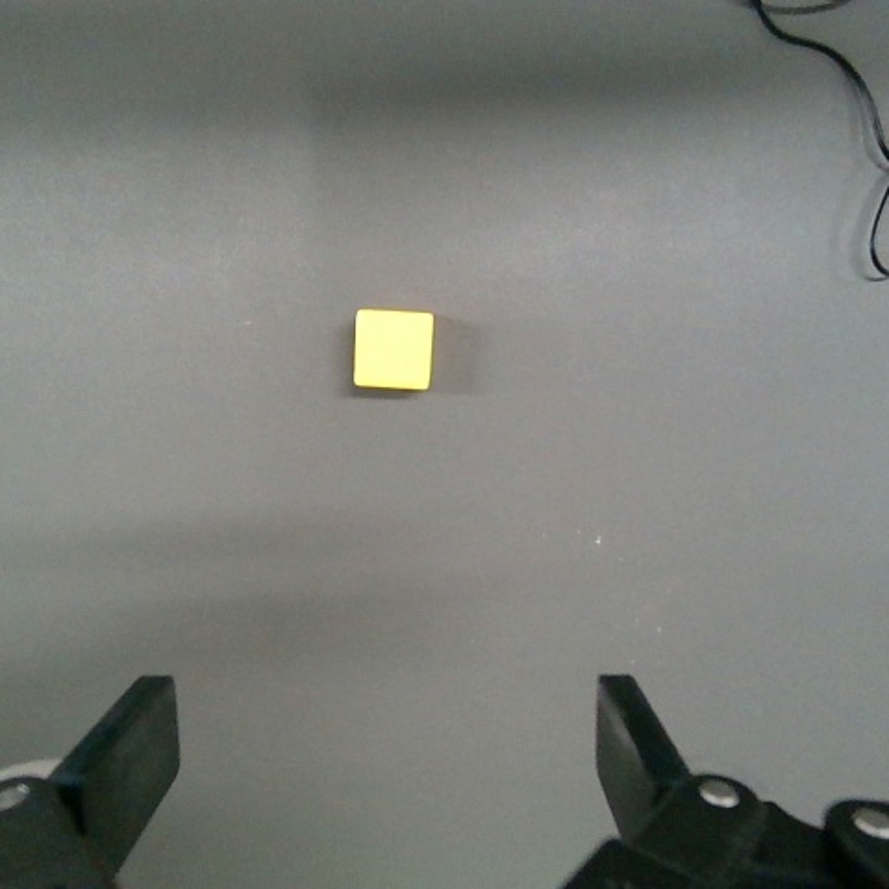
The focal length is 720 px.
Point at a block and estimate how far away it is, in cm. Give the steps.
Pixel: (391, 343)
Opposite edges: (391, 387), (395, 309)
Size in pixels = √((395 − 391)² + (387 − 309)²) = 78 px
True size ≈ 5.1 cm
Distance = focal length × true size / size in pixels = 720 × 5.1 / 78 = 47.1 cm
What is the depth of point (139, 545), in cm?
56.0
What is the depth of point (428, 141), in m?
0.498
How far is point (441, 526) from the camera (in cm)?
54.8
